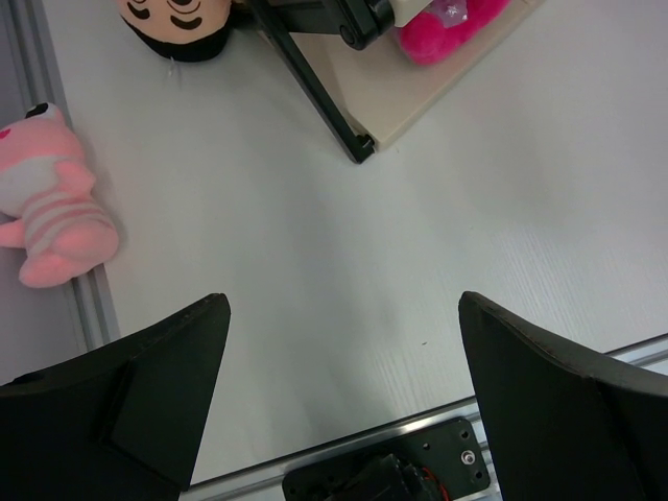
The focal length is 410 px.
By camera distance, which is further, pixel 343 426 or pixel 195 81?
pixel 195 81

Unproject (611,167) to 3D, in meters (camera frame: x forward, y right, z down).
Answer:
(0.440, 0.296, -0.091)

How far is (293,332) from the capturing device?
16.92 inches

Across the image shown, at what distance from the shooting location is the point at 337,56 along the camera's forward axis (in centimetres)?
44.1

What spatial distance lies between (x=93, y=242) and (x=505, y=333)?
0.400m

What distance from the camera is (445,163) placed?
44.7 cm

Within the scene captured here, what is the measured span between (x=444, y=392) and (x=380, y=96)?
31.7 cm

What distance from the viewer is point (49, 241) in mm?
386

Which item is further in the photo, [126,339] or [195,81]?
[195,81]

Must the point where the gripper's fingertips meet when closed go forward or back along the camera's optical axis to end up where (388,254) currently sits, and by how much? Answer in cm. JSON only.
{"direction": "forward", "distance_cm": 28.7}

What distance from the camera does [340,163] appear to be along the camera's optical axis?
1.478 ft

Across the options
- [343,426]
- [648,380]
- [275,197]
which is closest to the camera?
[648,380]

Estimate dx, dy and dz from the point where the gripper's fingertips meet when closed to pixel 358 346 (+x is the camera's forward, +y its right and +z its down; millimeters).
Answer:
(277, 19, 80)

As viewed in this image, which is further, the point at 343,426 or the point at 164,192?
the point at 164,192

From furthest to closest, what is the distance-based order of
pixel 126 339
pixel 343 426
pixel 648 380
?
pixel 343 426 > pixel 126 339 > pixel 648 380

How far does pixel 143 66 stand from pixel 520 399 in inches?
20.88

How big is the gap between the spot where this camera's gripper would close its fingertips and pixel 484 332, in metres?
0.051

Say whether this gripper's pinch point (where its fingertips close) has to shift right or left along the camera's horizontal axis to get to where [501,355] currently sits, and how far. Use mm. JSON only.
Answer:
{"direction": "right", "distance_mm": 42}

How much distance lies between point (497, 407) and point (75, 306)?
0.494 meters

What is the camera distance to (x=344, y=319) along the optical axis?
429 mm

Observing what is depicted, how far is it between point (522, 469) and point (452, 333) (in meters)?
0.338

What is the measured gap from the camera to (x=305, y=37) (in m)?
0.445

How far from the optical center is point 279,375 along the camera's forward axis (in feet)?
1.394

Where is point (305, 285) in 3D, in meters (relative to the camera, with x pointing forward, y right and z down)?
(0.435, -0.036, 0.037)

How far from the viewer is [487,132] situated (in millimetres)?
449

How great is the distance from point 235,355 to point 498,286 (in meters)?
0.286

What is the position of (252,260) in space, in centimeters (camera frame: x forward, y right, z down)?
(44.1, -9.4, 1.0)
